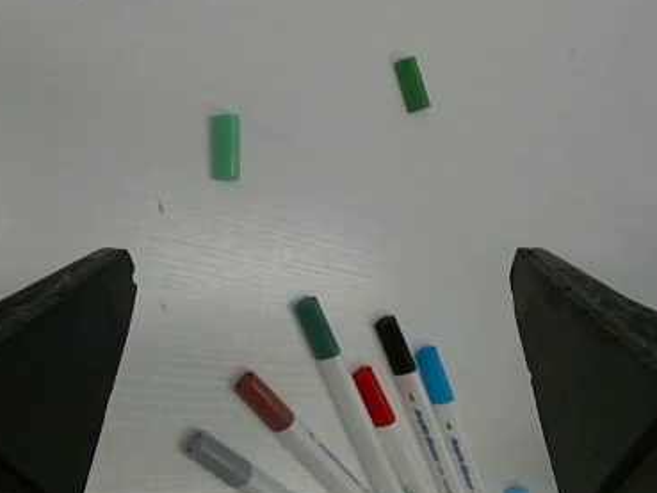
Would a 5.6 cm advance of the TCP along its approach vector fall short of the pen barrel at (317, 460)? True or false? false
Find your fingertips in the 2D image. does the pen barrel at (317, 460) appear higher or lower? In the 2D image, the pen barrel at (317, 460) appears lower than the fingertips.
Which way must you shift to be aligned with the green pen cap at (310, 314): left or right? It's left for the green pen cap at (310, 314).
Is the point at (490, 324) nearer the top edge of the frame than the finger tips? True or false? False.
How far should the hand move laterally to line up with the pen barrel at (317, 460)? 0.9 cm left, more or less.
